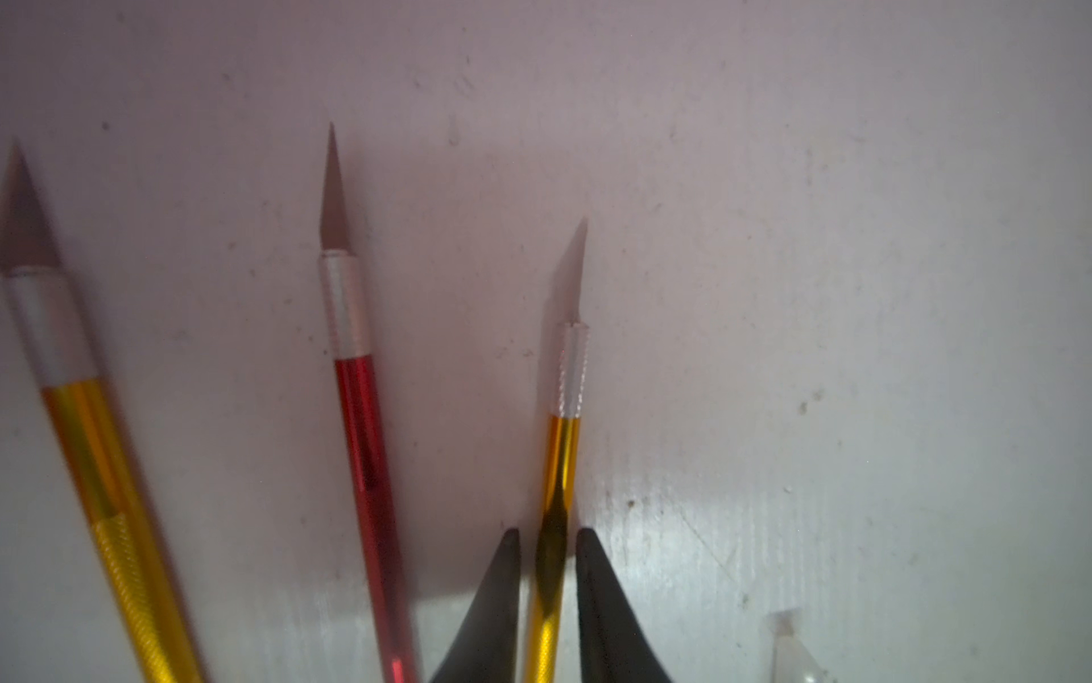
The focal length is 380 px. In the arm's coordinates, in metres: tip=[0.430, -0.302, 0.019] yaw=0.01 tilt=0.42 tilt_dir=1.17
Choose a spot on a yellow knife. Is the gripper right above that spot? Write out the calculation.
Yellow knife: at (562, 473)
Where the gripper would land: (548, 551)
Gap right in the image: about 0.003 m
Gap up in the image: about 0.019 m
Image right, in the arm's axes = (cos(yaw), sin(yaw)) = (cos(0.01), sin(0.01)) = (1.000, 0.010)
Image up, in the arm's axes = (-sin(yaw), cos(yaw)) = (-0.010, 1.000)
Move = gap right * image right + gap up * image up = 0.003 * (1.000, 0.010) + 0.019 * (-0.010, 1.000) = (0.003, 0.019) m
Goal = tip + move = (0.430, -0.302) + (0.003, 0.019) = (0.433, -0.283) m
Distance to move = sqrt(0.003^2 + 0.019^2) = 0.019 m
Lined up (within 0.02 m)? 0.019 < 0.02, so yes
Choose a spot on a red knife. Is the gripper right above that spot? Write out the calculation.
Red knife: at (365, 444)
Where the gripper would land: (548, 551)
Gap right in the image: about -0.041 m
Gap up in the image: about 0.028 m
Image right, in the arm's axes = (cos(yaw), sin(yaw)) = (cos(0.01), sin(0.01)) = (1.000, 0.010)
Image up, in the arm's axes = (-sin(yaw), cos(yaw)) = (-0.010, 1.000)
Move = gap right * image right + gap up * image up = -0.041 * (1.000, 0.010) + 0.028 * (-0.010, 1.000) = (-0.041, 0.028) m
Goal = tip + move = (0.430, -0.302) + (-0.041, 0.028) = (0.389, -0.274) m
Distance to move = sqrt((-0.041)^2 + 0.028^2) = 0.050 m
Lined up (within 0.02 m)? 0.050 >= 0.02, so no
